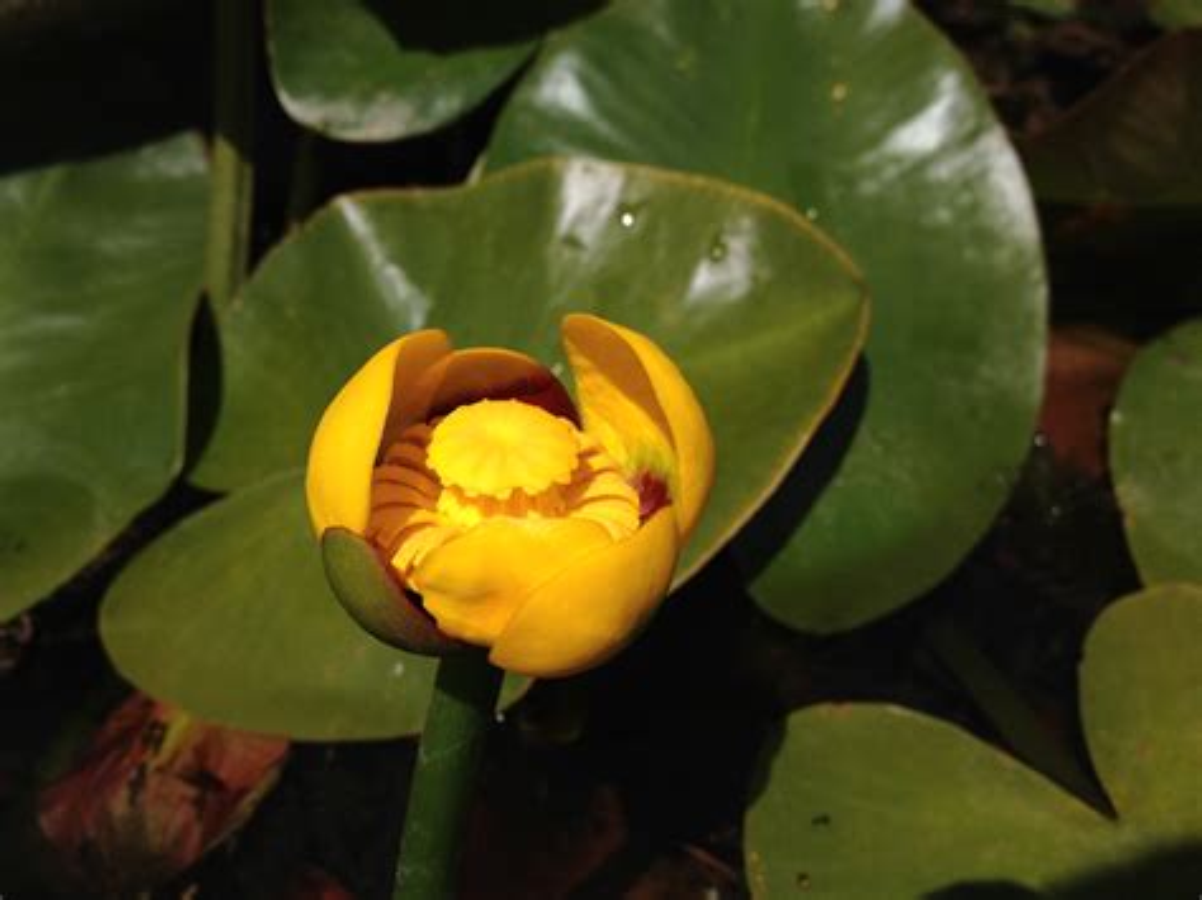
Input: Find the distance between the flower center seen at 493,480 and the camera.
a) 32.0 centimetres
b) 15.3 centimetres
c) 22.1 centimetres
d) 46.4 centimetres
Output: c
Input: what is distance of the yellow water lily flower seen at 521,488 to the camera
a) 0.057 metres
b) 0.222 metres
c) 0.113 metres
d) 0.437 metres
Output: b
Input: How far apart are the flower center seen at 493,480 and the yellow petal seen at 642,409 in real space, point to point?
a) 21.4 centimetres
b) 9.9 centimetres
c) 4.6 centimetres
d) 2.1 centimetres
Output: d
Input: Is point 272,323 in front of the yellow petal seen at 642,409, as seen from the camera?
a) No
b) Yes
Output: a
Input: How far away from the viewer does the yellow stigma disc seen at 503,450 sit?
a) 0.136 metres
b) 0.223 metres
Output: b
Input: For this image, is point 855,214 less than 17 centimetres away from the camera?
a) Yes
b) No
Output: b
